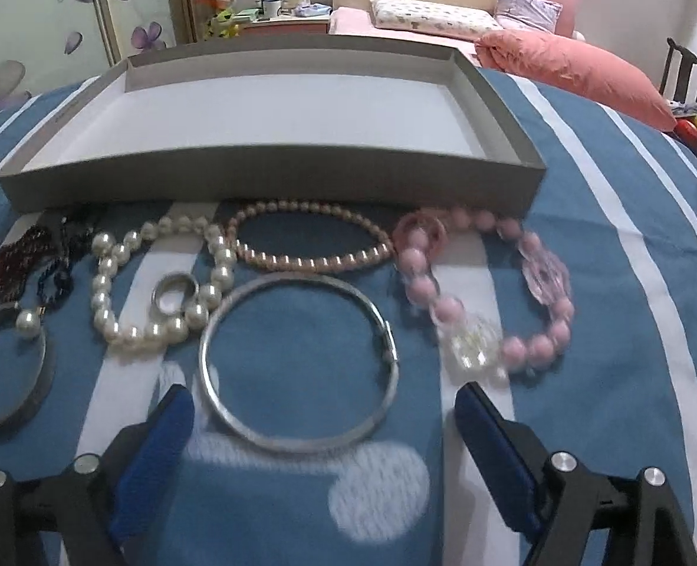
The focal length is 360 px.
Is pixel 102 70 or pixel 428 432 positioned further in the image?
pixel 102 70

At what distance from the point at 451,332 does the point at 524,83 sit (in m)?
0.35

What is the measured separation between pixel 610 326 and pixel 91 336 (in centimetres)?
23.8

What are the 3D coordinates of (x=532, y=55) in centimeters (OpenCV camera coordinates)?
(58.0, -70.5, 85.6)

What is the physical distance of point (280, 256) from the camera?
0.15 metres

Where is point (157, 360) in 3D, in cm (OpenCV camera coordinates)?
(-7.3, 2.9, 12.3)

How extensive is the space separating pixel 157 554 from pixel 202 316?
90mm

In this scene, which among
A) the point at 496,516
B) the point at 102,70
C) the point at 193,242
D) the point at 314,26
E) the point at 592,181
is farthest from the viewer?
the point at 314,26

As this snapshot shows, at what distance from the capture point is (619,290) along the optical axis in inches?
6.11

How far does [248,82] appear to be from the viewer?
27.3 centimetres

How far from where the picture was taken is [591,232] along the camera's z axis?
18.1cm

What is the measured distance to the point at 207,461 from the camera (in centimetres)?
10.2

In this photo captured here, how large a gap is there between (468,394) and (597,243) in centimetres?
14.2

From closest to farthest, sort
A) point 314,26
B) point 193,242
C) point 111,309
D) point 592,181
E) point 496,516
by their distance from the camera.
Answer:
point 496,516 < point 111,309 < point 193,242 < point 592,181 < point 314,26

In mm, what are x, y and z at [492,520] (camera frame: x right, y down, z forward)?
(49, 78, 94)

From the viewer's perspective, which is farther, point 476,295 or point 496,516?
point 476,295

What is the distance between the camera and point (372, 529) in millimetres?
93

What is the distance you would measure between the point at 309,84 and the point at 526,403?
0.28m

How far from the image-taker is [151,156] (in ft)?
0.48

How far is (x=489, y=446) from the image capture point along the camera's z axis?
0.284 feet

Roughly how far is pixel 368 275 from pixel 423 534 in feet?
0.34

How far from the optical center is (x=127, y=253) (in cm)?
14.7

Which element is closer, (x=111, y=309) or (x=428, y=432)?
(x=428, y=432)
